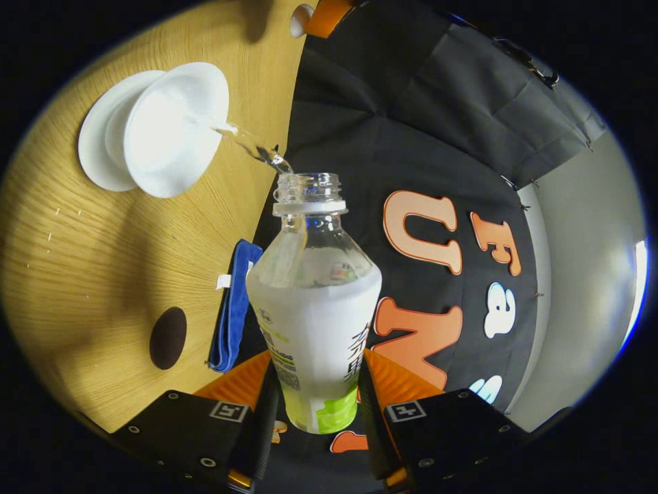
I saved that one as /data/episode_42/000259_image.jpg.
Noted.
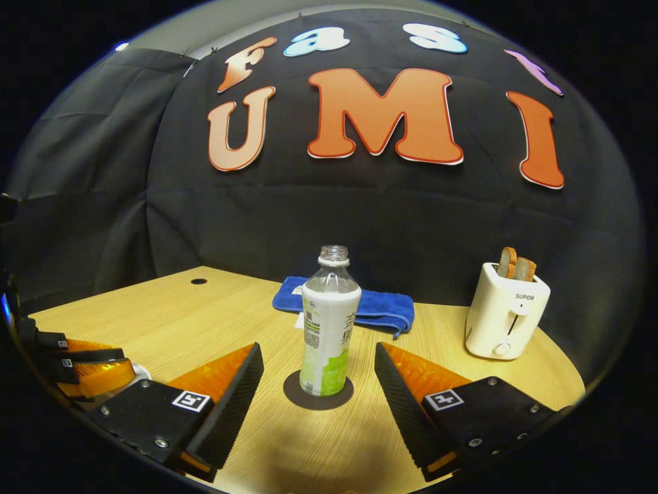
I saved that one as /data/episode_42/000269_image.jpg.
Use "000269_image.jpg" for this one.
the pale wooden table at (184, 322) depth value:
366 millimetres.
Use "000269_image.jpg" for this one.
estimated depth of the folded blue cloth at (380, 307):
431 millimetres.
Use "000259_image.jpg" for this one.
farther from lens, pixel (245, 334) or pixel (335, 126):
Pixel (335, 126).
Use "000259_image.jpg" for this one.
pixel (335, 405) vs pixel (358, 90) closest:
Pixel (335, 405).
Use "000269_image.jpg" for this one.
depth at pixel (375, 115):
407 millimetres.
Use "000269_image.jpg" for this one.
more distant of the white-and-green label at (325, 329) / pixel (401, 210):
Pixel (401, 210).
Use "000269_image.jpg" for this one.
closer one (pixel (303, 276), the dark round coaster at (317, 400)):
The dark round coaster at (317, 400).
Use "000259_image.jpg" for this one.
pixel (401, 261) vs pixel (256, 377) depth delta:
506 millimetres.
